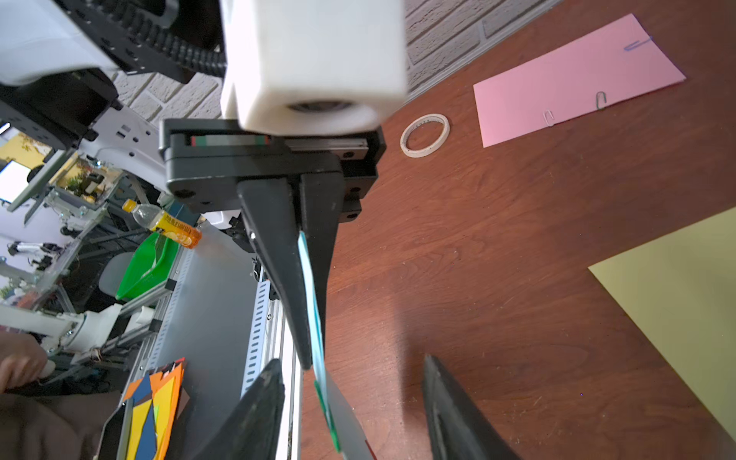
the pink sheet at (573,79) → the surface at (547,257) length (centimetres): 26
dist the surface at (165,373) to the surface at (528,122) (centimetres): 80
lens-to-pink sheet at (573,79) distance (centimetres): 36
real distance the surface at (500,349) to the surface at (421,269) (centimetres): 13
farther from camera (the surface at (528,122) vs the surface at (547,257)): surface at (528,122)
depth of the surface at (421,269) (centimetres): 36
